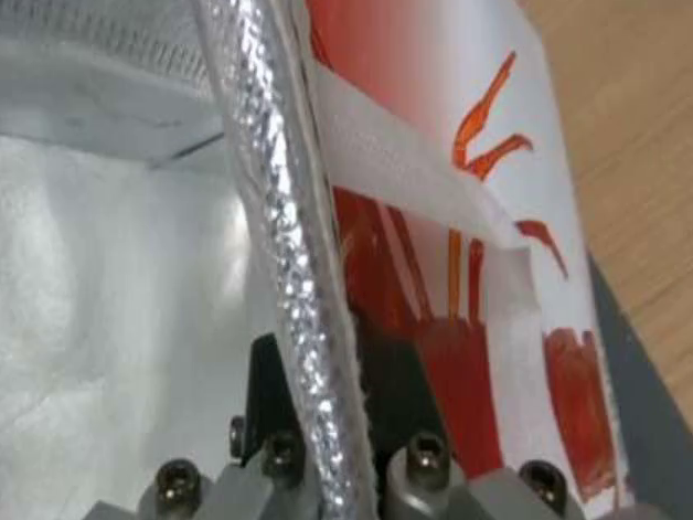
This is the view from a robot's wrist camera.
[INFO] point [685, 506] depth: 12.1 inches
[INFO] farther one between point [684, 412] and point [594, 28]: point [594, 28]
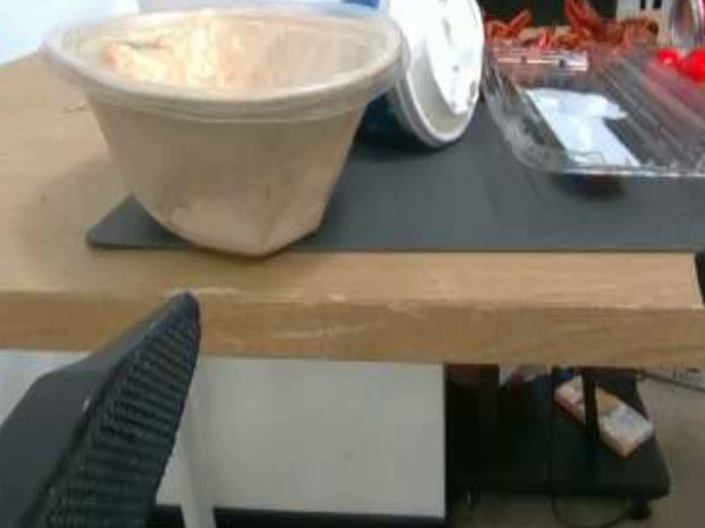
[INFO] point [322, 120] depth: 8.2 inches
[INFO] farther one between the paper bowl at [227, 122] and point [273, 259]: point [273, 259]
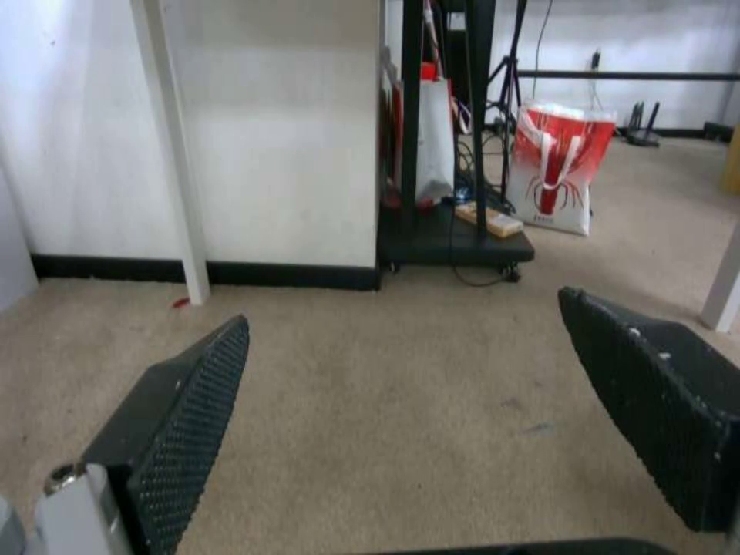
[INFO] the black stand at [455, 240] depth: 39.1 inches
[INFO] farther one between the red-and-white carrier bag at [559, 165] and point [398, 467]: the red-and-white carrier bag at [559, 165]
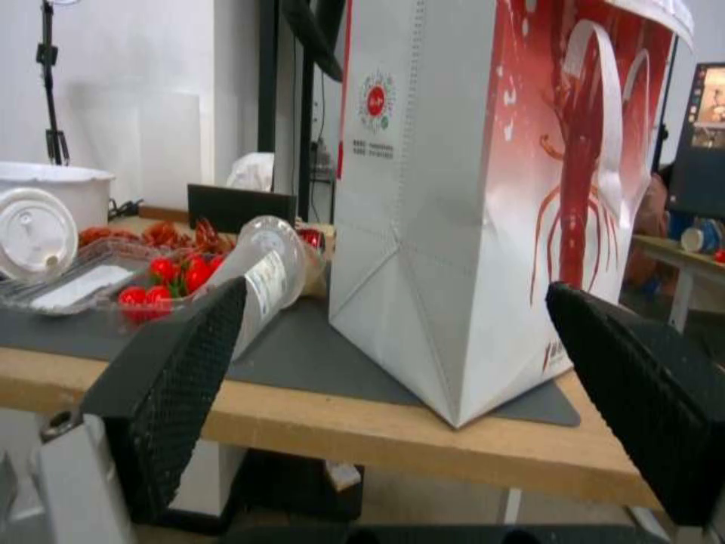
[INFO] point [157, 123] depth: 33.0 inches
[INFO] farther one between point [651, 292] and the bag at [453, 212]: point [651, 292]
